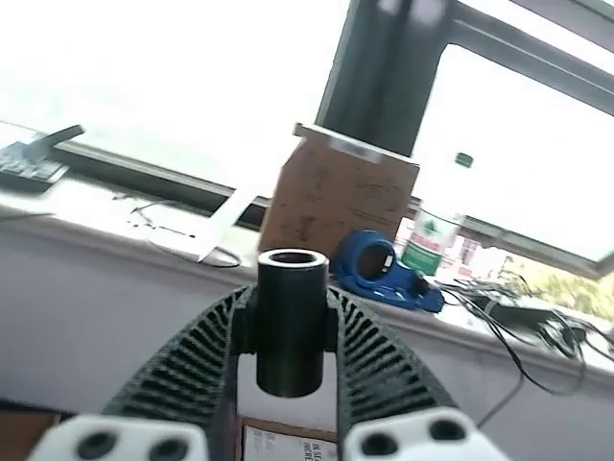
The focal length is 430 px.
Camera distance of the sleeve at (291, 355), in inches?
5.1 in or so.
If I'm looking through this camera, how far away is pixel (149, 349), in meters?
Approximately 0.577 m.
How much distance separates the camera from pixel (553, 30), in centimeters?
Somewhere near 75.9 cm.
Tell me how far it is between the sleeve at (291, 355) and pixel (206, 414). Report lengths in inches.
Around 1.9 in, point to point.
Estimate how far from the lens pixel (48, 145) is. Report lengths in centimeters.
It's about 70.9 cm away.
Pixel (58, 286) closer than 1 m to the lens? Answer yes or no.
Yes.
